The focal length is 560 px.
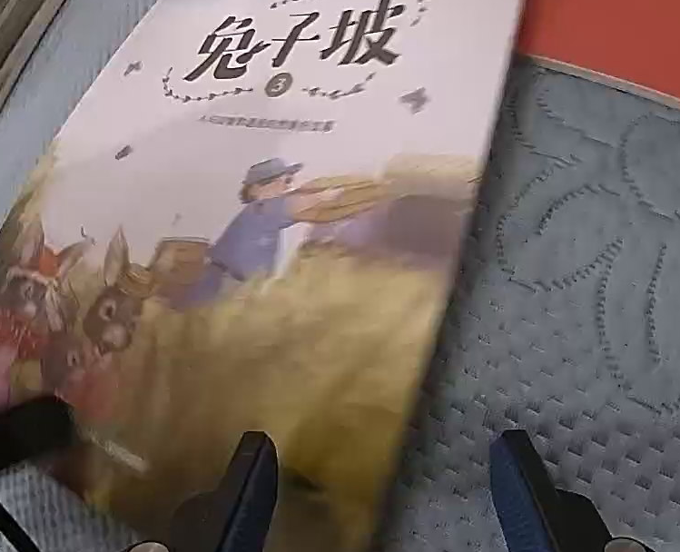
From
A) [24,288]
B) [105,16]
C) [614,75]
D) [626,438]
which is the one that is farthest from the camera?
[105,16]

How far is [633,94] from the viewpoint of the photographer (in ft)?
0.36

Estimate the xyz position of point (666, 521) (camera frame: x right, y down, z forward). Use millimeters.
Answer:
(57, 43, 79)

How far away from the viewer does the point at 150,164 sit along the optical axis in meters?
0.17

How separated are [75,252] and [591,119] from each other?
155 millimetres

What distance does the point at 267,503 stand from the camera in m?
0.10

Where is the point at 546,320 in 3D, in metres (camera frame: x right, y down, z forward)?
(0.040, 0.008, 0.102)

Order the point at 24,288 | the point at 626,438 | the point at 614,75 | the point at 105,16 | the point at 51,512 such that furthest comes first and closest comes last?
1. the point at 105,16
2. the point at 24,288
3. the point at 51,512
4. the point at 614,75
5. the point at 626,438

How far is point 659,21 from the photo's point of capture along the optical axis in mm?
109

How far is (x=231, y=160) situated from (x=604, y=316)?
104mm

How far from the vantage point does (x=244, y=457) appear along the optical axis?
96 millimetres

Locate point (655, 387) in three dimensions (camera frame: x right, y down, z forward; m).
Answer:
(0.057, 0.020, 0.088)

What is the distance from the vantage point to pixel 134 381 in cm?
13.8

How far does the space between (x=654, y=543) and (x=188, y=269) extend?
124 millimetres

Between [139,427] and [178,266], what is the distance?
0.142ft

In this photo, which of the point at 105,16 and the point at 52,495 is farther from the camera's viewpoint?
the point at 105,16

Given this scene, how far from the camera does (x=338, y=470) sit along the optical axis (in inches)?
4.32

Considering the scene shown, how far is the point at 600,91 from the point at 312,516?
113 mm

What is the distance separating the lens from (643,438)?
8.6 centimetres

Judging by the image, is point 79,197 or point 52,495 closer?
point 52,495

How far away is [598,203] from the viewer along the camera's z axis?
0.10 meters

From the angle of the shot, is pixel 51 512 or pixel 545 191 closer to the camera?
pixel 545 191

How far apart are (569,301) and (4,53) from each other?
1.093 feet
